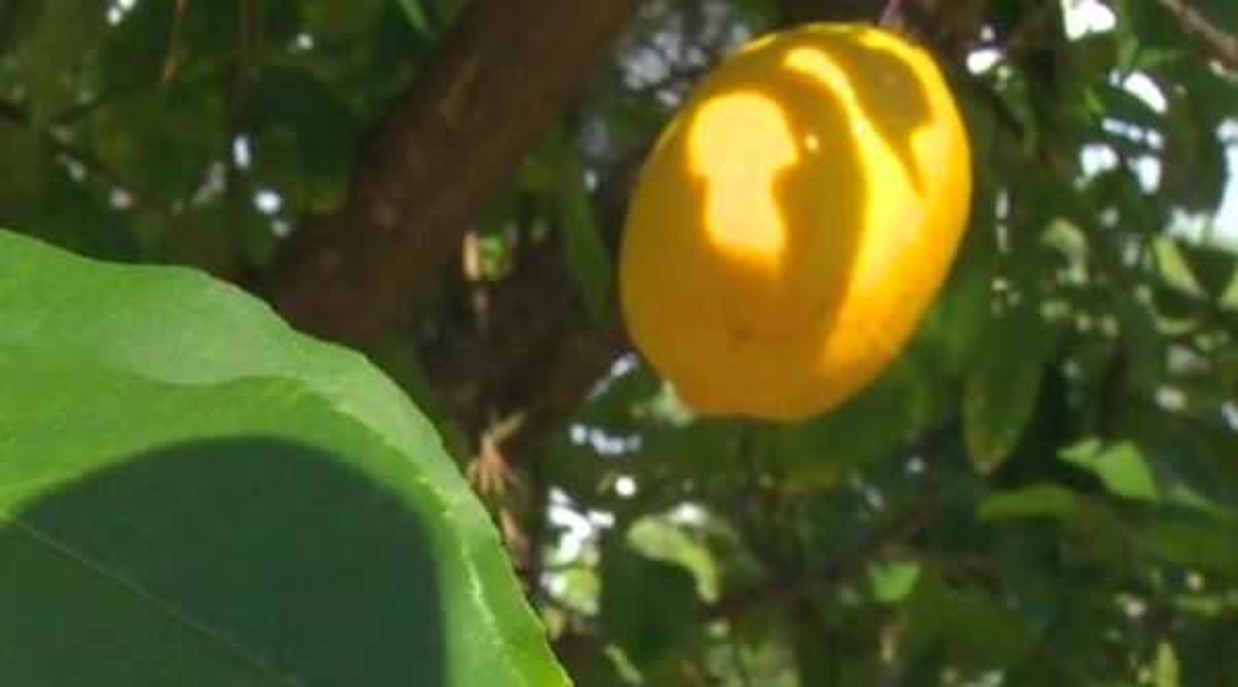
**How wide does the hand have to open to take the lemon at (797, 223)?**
2.8 inches

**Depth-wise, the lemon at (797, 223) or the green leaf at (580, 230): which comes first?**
the lemon

